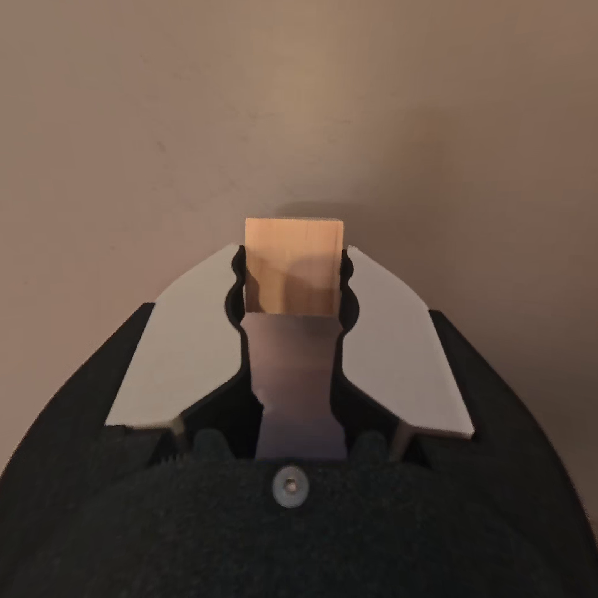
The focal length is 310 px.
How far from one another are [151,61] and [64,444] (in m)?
0.188

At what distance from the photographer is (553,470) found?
0.059 meters

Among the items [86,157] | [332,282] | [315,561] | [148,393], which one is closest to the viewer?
[315,561]

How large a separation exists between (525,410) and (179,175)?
0.610 ft

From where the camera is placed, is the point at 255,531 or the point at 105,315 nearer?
the point at 255,531

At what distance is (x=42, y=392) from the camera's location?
0.229 m

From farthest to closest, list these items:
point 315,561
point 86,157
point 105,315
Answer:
point 105,315 → point 86,157 → point 315,561

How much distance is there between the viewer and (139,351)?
0.077 metres

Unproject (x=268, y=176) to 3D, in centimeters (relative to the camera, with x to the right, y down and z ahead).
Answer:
(-1.8, -7.1, 17.3)

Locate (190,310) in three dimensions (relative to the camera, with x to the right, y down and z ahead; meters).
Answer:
(-0.032, 0.003, 0.089)

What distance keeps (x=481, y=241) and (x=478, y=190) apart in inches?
1.14

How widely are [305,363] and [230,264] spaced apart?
0.117 meters

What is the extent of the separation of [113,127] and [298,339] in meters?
0.167

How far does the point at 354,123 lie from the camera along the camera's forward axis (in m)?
0.161

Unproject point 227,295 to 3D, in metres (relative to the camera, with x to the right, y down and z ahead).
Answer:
(-0.022, -0.002, 0.095)

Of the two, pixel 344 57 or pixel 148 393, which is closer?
pixel 148 393

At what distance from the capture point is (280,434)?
22.8 centimetres

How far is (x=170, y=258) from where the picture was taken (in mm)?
192

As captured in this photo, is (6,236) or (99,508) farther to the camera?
(6,236)

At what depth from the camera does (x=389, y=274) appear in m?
0.107

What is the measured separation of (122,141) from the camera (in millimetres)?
170

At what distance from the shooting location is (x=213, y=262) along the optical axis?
4.32 inches

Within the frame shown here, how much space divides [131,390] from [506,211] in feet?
0.644
